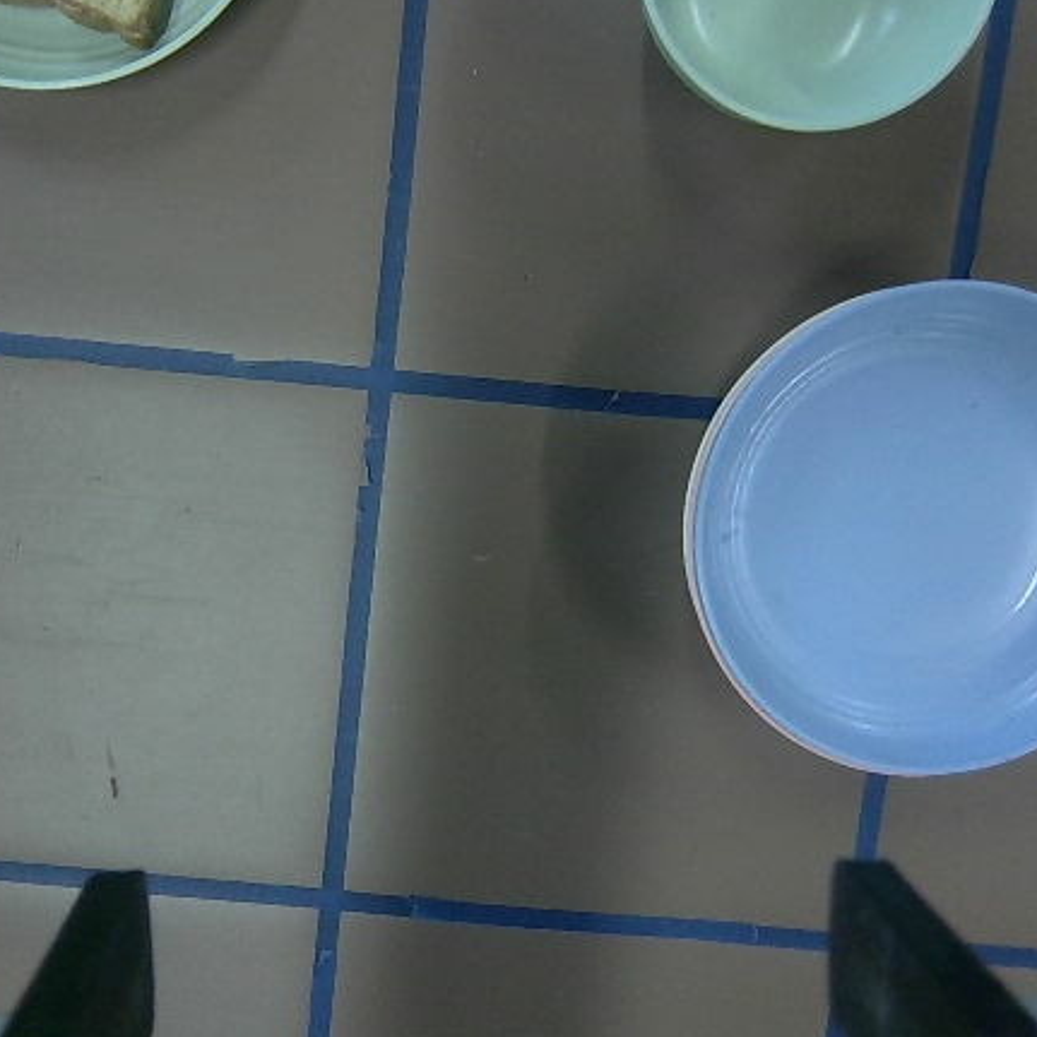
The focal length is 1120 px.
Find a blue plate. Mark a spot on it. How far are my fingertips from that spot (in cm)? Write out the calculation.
Where the fingertips would meet: at (482, 890), depth ≈ 16.0 cm
Blue plate: at (922, 516), depth ≈ 48.9 cm
Ahead = object depth − fingertip depth = 48.9 − 16.0 = 32.9 cm
Right of the fingertips ≈ 21.8 cm
Down from the fingertips ≈ -4.6 cm
Distance = √(ahead² + right² + down²) = √(32.9² + 21.8² + (-4.6)²) = 39.7 cm
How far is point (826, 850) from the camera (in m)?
0.52
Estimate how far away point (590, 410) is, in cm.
48.9
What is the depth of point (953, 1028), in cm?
11.3
